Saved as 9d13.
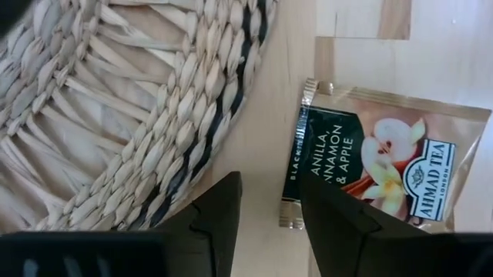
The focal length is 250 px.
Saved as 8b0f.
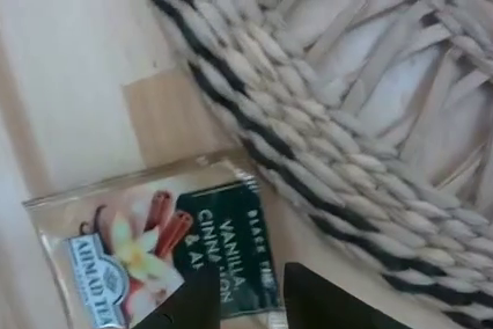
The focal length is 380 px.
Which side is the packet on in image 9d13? Right.
